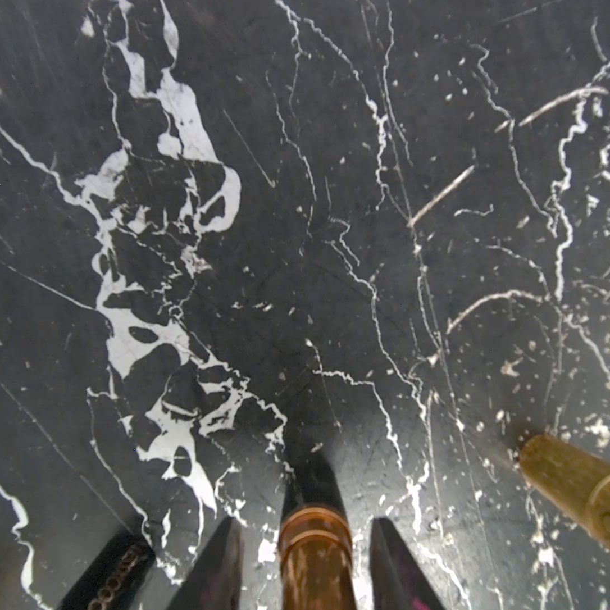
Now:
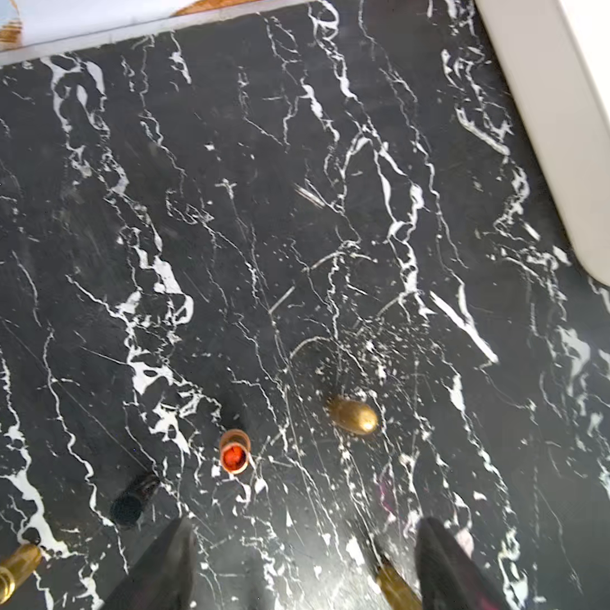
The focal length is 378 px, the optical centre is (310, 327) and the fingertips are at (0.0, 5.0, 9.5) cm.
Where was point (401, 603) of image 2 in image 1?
out of view
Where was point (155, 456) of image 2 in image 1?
[148, 507]
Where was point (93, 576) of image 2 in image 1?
out of view
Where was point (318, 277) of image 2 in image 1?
[534, 147]
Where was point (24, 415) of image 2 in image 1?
out of view
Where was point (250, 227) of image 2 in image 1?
[384, 11]
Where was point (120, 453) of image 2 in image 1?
[80, 490]
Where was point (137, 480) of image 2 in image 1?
[112, 548]
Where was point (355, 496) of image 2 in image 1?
out of view
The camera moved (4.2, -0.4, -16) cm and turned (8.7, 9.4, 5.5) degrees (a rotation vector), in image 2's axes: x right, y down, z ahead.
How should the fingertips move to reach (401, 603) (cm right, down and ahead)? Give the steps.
Same point in image 1: out of view, so can't triangulate
Estimated depth ≈ 25.0 cm
Right of the camera ≈ 6.1 cm
Down from the camera ≈ 17.2 cm
From the fingertips = (right, down, depth) - fingertips = (6.1, 17.2, 25.0) - (0.0, 5.0, 9.5) = (6.1, 12.2, 15.5) cm
Would the fingertips close on that exact spot? no
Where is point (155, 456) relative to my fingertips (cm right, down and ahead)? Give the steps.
Same point in image 1: (148, 507)
Lens distortion: small
Without the rotation = (148, 507) rotated by (-8.7, -9.4, -5.5) degrees = (72, 627)
Parallax in y = 627 - 456 = 171 px
Pixels from centre = 627 - 327 = 300 px
Depth = (focal length * move down - pixels from centre * move ahead) / parallax = (378 * (-0.4) - 300 * (-16)) / 171 = (-151.2 - (-4800)) / 171 = 4648.8 / 171 = 27.2 cm
Right of the camera ≈ -11.1 cm
Down from the camera ≈ 8.8 cm
From the fingertips = (right, down, depth) - fingertips = (-11.1, 8.8, 27.2) - (0.0, 5.0, 9.5) = (-11.1, 3.8, 17.7) cm
Would the fingertips close on that exact spot? no
